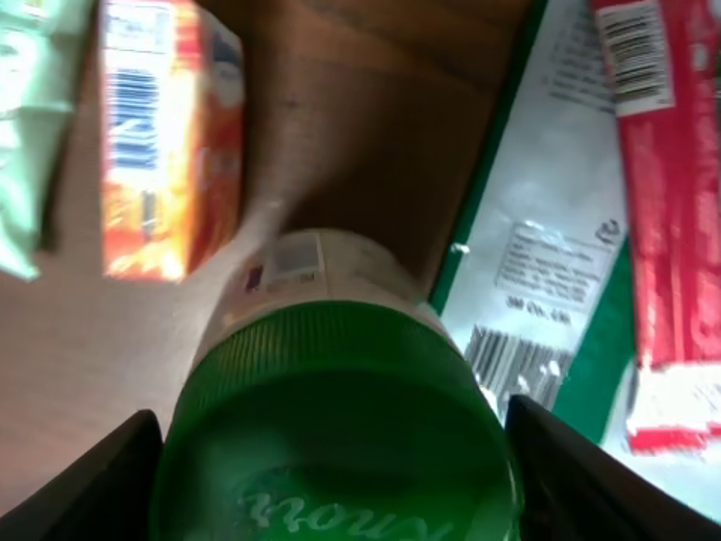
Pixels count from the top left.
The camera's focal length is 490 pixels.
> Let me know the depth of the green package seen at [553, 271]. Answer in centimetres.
17.2 centimetres.
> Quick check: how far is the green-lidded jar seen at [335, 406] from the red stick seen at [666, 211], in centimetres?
Looks like 13.4 centimetres.
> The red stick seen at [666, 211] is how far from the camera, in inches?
Estimated at 6.1 inches.
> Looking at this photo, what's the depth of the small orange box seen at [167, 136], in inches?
Roughly 4.8 inches.
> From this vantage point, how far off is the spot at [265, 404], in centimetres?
About 7.2 centimetres from the camera.
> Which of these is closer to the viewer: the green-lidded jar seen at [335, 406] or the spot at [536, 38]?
It looks like the green-lidded jar seen at [335, 406] is nearer.
